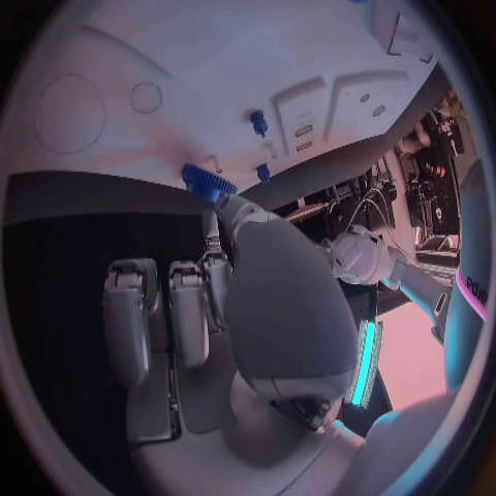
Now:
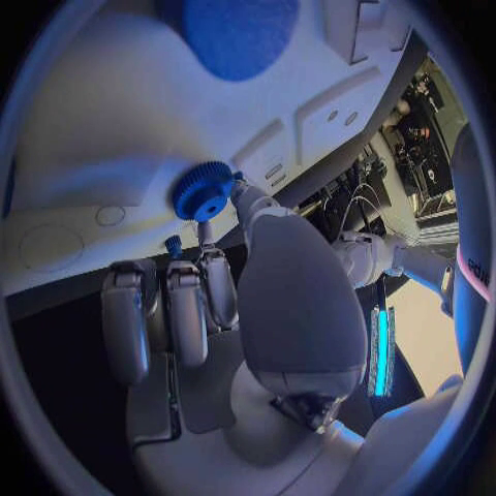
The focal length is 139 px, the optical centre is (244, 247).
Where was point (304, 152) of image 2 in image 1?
[333, 126]
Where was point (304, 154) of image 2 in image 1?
[332, 129]
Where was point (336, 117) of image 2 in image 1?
[368, 101]
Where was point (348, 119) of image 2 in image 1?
[377, 110]
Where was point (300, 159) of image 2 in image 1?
[327, 134]
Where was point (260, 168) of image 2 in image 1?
[294, 121]
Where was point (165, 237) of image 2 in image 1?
[184, 163]
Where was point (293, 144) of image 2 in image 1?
[326, 112]
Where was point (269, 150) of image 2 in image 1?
[306, 103]
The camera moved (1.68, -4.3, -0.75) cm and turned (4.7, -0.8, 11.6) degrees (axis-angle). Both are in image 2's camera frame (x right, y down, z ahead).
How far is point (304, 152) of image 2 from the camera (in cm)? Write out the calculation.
In image 1: (333, 126)
Lens distortion: too large to triangulate
Depth by eye ≈ 15.6 cm
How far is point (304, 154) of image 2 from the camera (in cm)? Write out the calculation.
In image 1: (332, 129)
Lens distortion: too large to triangulate
Depth by eye ≈ 16.2 cm
